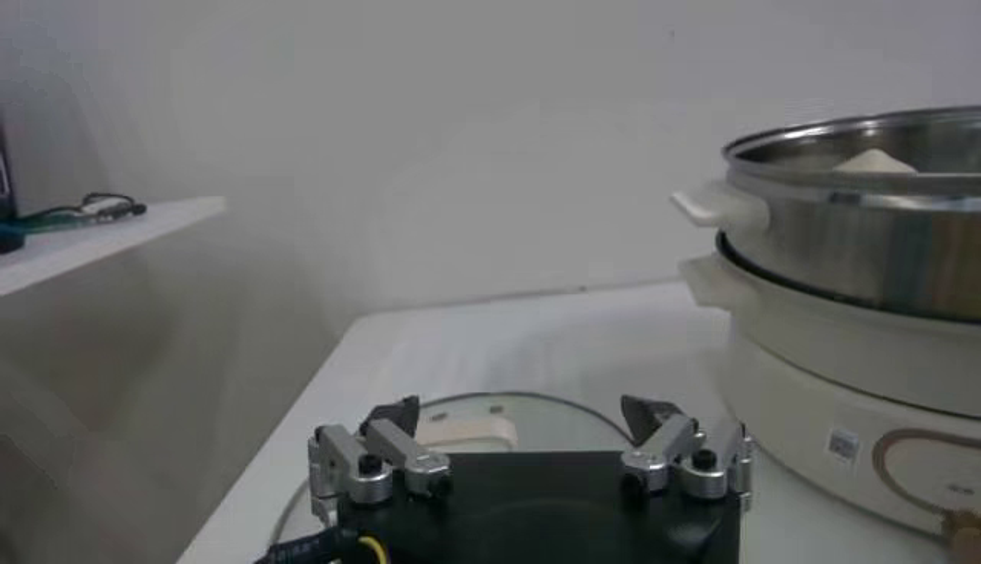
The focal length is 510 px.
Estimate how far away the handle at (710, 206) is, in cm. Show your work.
Physical span ≈ 5.9 cm
Endpoints: (676, 206), (767, 206)
Apparent span = 767 - 676 = 91 px
Distance = focal length · physical span / apparent span = 510 · 5.9 / 91 = 33.1 cm
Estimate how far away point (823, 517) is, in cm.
32.3
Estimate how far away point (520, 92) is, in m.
0.643
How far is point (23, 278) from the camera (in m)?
0.371
